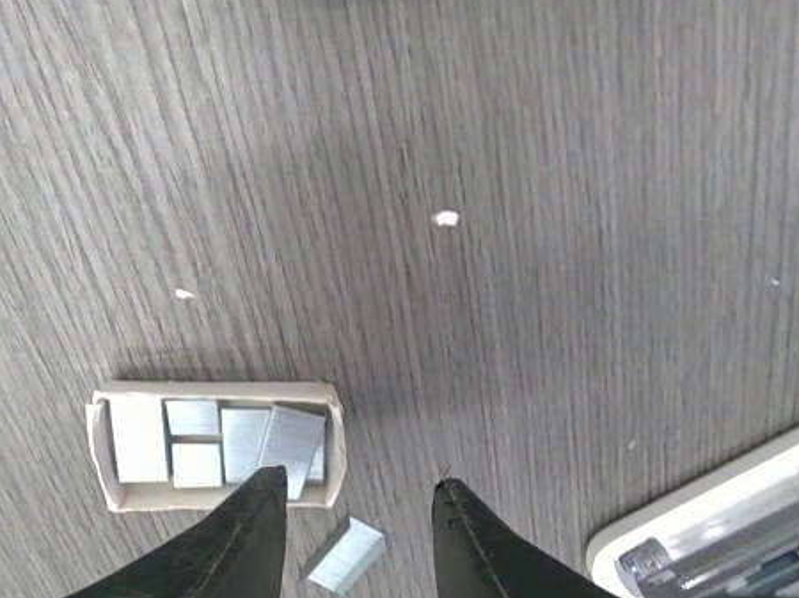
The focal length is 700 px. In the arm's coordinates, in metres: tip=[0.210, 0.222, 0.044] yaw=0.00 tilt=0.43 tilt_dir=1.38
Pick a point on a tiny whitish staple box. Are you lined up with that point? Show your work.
Tiny whitish staple box: pixel (315, 396)
Going straight down, the gripper lands at: (351, 443)
Error right in the image ≈ -0.008 m
Error up in the image ≈ 0.011 m
Image right, in the arm's axes = (cos(yaw), sin(yaw)) = (cos(0.00), sin(0.00)) = (1.000, 0.000)
Image up, in the arm's axes = (-sin(yaw), cos(yaw)) = (0.000, 1.000)
Move = error right · image right + error up · image up = -0.008 · (1.000, 0.000) + 0.011 · (0.000, 1.000) = (-0.008, 0.011) m
New position = tip + move = (0.210, 0.222) + (-0.008, 0.011) = (0.202, 0.233) m
Distance to move = √((-0.008)² + 0.011²) = 0.014 m
Lined up (within 0.02 m)? 0.014 < 0.02, so yes
